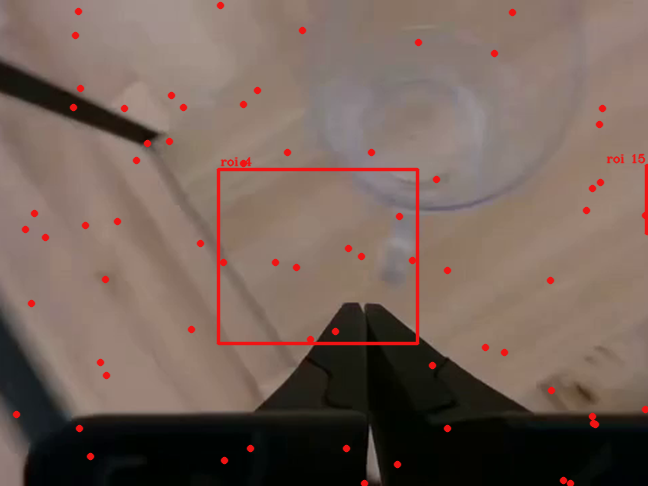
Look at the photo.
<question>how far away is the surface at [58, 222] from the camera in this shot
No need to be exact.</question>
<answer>Roughly 27 cm.</answer>
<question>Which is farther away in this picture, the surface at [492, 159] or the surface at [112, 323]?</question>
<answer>The surface at [112, 323] is the more distant one.</answer>
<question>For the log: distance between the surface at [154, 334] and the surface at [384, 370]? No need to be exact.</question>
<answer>I'd say 22 cm.</answer>
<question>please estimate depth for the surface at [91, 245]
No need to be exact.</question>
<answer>27 cm or so.</answer>
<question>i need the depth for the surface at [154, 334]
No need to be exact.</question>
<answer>27 cm or so.</answer>
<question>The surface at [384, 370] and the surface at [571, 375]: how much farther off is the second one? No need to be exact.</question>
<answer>16 cm behind.</answer>
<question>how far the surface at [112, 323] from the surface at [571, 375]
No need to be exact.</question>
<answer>Looks like 27 cm.</answer>
